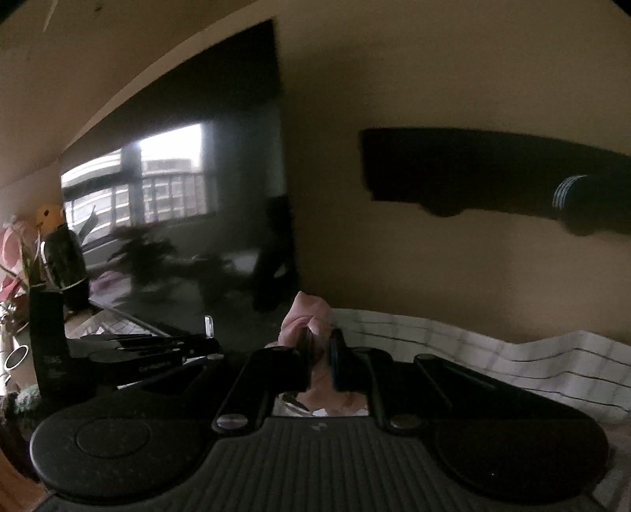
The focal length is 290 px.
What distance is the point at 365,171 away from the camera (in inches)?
12.05

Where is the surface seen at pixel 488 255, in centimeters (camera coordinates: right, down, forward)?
(19.1, -1.0, 27.5)

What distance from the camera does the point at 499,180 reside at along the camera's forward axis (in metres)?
0.23

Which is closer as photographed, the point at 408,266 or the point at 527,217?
the point at 527,217

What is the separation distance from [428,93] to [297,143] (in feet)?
0.55

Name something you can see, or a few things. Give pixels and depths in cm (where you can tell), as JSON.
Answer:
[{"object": "dark bar", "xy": [473, 173], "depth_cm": 24.5}, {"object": "white checked cover", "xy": [512, 366], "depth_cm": 27.1}, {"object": "big black screen", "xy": [189, 189]}, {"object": "crumpled pink soft cloth", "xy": [305, 312]}, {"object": "dark vase", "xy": [59, 256]}]

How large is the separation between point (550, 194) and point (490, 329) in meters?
0.18

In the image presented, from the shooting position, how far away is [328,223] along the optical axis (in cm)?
36.0

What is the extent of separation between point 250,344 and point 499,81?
15.07 inches

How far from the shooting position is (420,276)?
0.33 m

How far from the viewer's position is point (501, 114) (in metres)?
0.21

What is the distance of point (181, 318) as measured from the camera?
376 millimetres

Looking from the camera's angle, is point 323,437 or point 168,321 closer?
point 323,437

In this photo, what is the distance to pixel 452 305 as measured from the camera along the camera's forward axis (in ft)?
1.04

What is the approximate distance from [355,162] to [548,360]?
336mm

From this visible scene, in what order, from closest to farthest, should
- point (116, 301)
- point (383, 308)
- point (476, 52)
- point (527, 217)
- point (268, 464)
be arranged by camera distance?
point (268, 464)
point (476, 52)
point (527, 217)
point (383, 308)
point (116, 301)

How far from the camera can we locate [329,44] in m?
0.26

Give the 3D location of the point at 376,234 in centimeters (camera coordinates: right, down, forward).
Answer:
(7.5, -3.6, 33.4)
